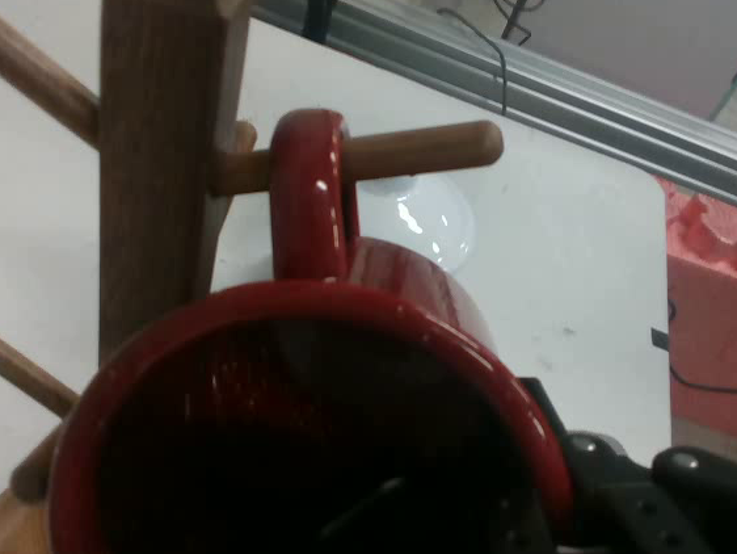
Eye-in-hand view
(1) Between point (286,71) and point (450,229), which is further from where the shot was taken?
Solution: Of the two, point (450,229) and point (286,71), the farther is point (286,71).
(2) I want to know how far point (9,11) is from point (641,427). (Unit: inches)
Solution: The distance from point (9,11) to point (641,427) is 22.7in.
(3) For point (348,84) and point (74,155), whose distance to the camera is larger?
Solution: For point (348,84) versus point (74,155), the deeper object is point (348,84).
